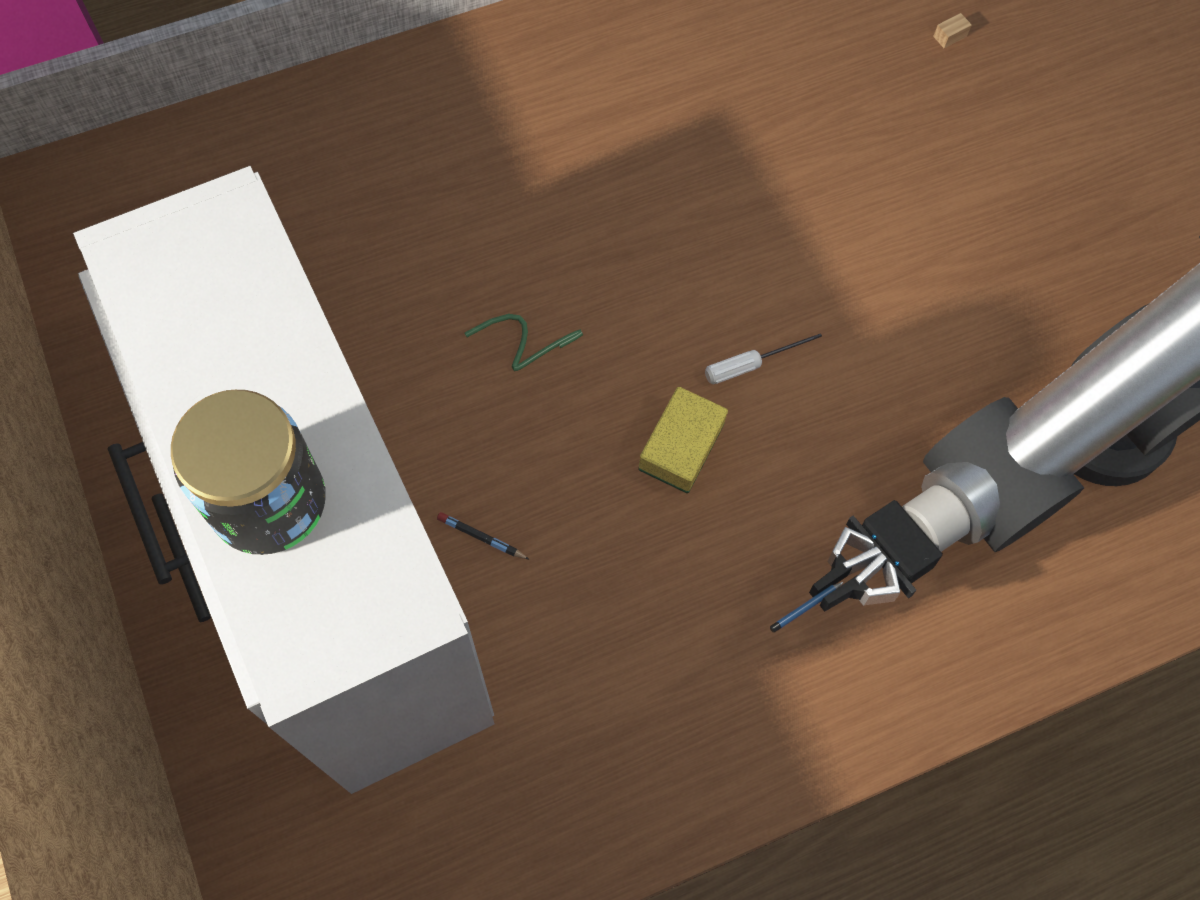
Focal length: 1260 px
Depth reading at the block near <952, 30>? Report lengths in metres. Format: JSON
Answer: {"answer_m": 1.59}
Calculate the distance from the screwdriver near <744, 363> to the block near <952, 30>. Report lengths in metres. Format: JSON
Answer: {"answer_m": 0.55}
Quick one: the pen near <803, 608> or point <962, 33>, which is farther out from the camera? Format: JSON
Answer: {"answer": "point <962, 33>"}
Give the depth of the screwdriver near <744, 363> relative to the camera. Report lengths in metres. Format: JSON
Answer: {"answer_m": 1.41}
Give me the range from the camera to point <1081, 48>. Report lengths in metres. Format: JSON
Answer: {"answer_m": 1.62}
